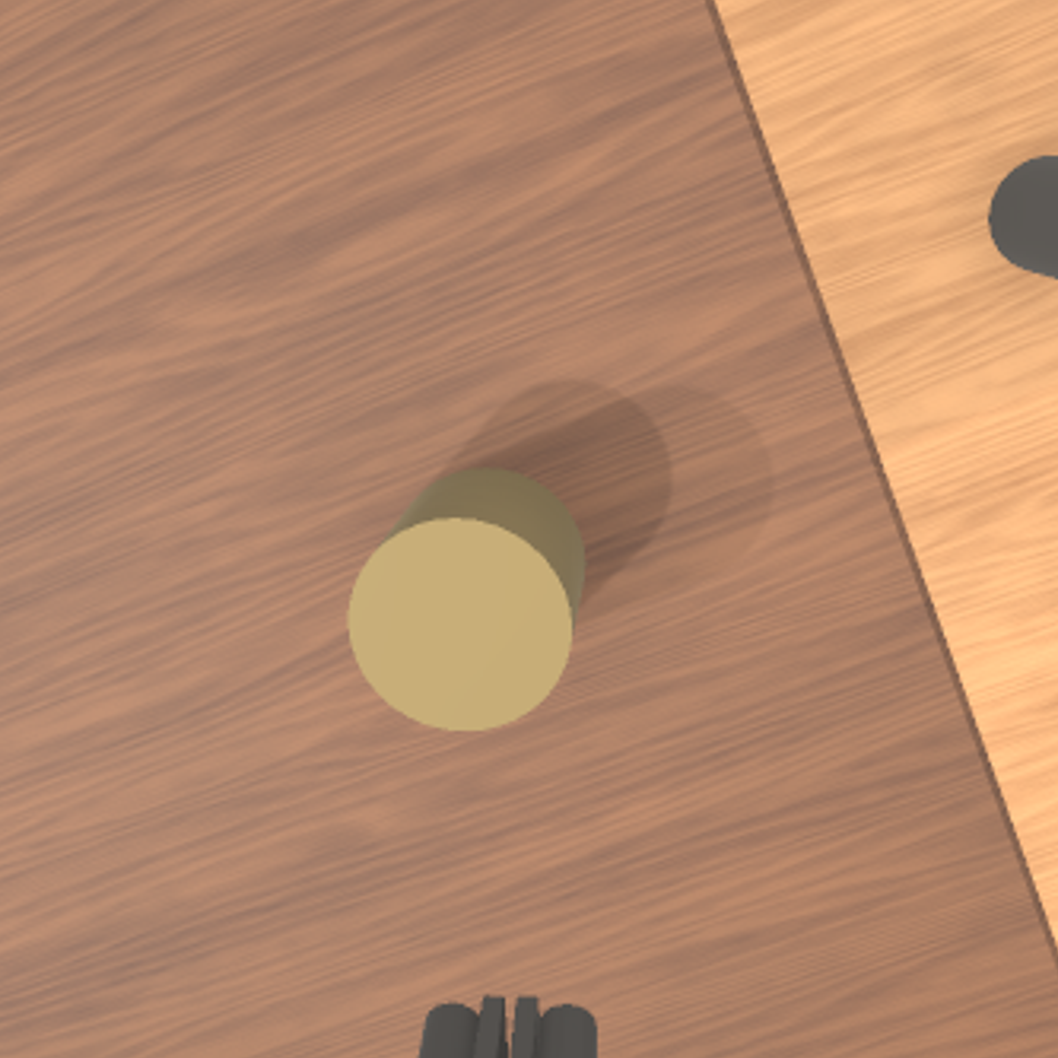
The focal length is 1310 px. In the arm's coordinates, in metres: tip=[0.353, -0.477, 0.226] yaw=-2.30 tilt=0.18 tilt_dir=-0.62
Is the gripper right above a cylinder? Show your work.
Cylinder: pixel (471, 602)
Where the gripper would land: (611, 478)
Error right in the picture ≈ -0.026 m
Error up in the picture ≈ -0.013 m
Picture right, in the arm's axes = (cos(yaw), sin(yaw)) = (cos(-2.30), sin(-2.30)) = (-0.666, -0.746)
Picture up, in the arm's axes = (-sin(yaw), cos(yaw)) = (0.746, -0.666)
Move = error right · picture right + error up · picture up = -0.026 · (-0.666, -0.746) + (-0.013) · (0.746, -0.666) = (0.008, 0.028) m
New position = tip + move = (0.353, -0.477) + (0.008, 0.028) = (0.361, -0.449) m
Distance to move = √(0.008² + 0.028²) = 0.029 m
Lined up (within 0.02 m)? 0.029 ≥ 0.02, so no
